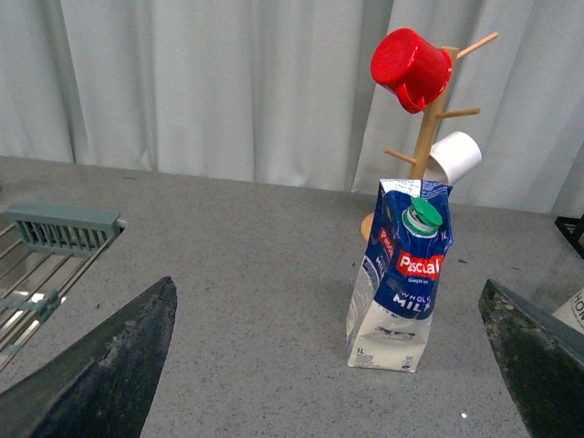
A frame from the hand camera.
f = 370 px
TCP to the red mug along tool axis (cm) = 35.5
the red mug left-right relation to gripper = right
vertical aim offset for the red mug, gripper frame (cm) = 1.6 up
